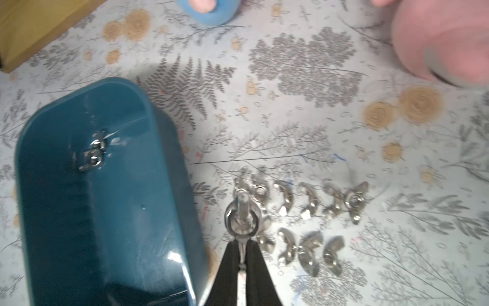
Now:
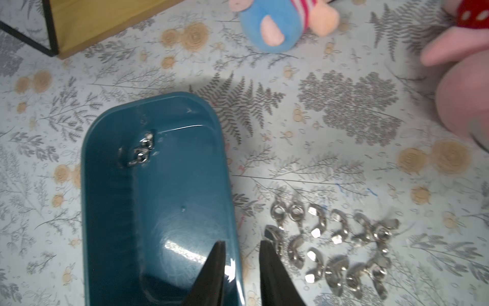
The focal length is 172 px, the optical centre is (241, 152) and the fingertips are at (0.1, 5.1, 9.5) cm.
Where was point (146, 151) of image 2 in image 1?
[98, 153]
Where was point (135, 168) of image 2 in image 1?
[90, 173]
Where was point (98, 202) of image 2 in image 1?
[43, 212]
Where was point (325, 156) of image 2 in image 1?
[285, 127]
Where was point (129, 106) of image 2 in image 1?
[59, 102]
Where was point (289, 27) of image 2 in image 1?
out of view
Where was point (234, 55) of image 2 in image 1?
[178, 36]
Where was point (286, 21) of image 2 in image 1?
out of view
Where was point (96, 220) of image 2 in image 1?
[41, 232]
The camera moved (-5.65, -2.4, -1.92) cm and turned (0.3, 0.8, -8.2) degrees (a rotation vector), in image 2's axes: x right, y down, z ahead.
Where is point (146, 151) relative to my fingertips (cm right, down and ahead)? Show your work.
Match in image 1: (98, 153)
Lens distortion: small
Corrected for the turn = (98, 153) rotated by (-0.3, -0.8, 8.2) degrees = (95, 133)
Shift in x = 95 - 146 = -51 px
Pixels from centre = 95 - 241 = -146 px
Depth = (focal length * move right - pixels from centre * move ahead) / shift = (172 * (-5.65) - (-146) * (-1.92)) / (-51) = (-971.8 - 280.32) / (-51) = -1252.12 / (-51) = 24.6 cm
Right of the camera: about -13.8 cm
Down from the camera: about -0.2 cm
Offset = (right, down, depth) - fingertips = (-13.8, -0.2, 24.6) - (0.1, 5.1, 9.5) = (-13.9, -5.3, 15.1) cm
Between the fingers? no
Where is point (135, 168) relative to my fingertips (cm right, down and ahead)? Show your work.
Match in image 1: (90, 173)
Lens distortion: small
Corrected for the turn = (90, 173) rotated by (-0.3, -0.8, 8.2) degrees = (84, 152)
Shift in x = 84 - 135 = -51 px
Pixels from centre = 84 - 241 = -157 px
Depth = (focal length * move right - pixels from centre * move ahead) / shift = (172 * (-5.65) - (-157) * (-1.92)) / (-51) = (-971.8 - 301.44) / (-51) = -1273.24 / (-51) = 25.0 cm
Right of the camera: about -15.6 cm
Down from the camera: about 2.2 cm
Offset = (right, down, depth) - fingertips = (-15.6, 2.2, 25.0) - (0.1, 5.1, 9.5) = (-15.7, -2.9, 15.5) cm
Between the fingers? no
